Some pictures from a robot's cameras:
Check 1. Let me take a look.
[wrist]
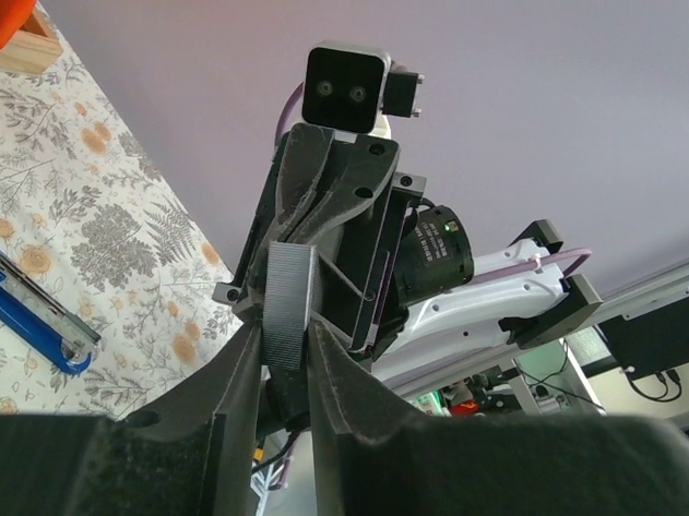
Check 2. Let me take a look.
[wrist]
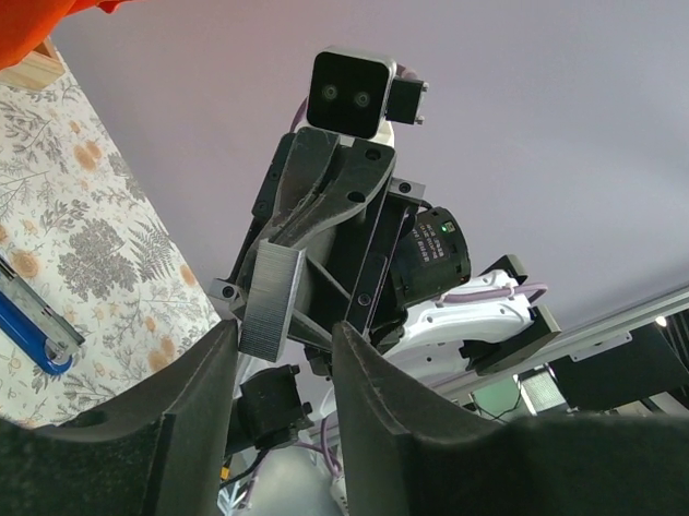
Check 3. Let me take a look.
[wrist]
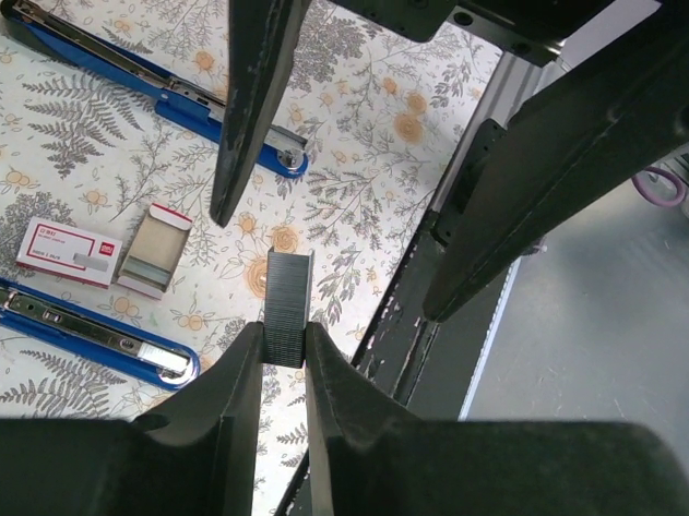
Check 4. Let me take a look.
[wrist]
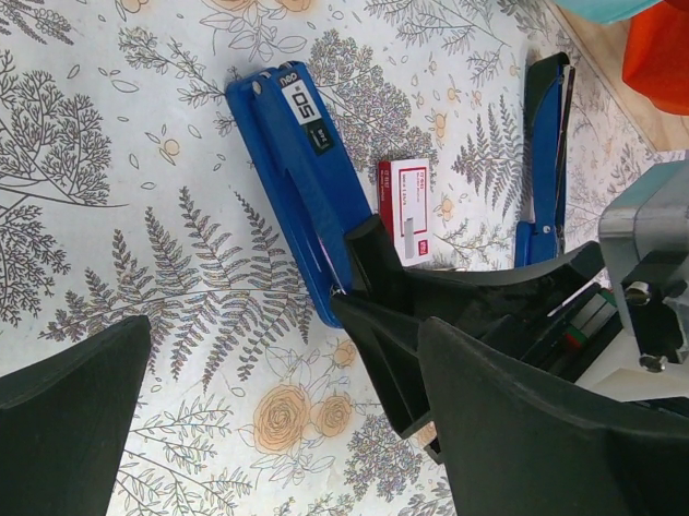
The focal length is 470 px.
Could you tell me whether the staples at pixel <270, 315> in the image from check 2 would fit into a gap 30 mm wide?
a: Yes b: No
a: Yes
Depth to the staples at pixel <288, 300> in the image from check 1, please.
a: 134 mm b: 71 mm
a: 134 mm
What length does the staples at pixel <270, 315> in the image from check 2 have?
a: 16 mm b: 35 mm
b: 35 mm
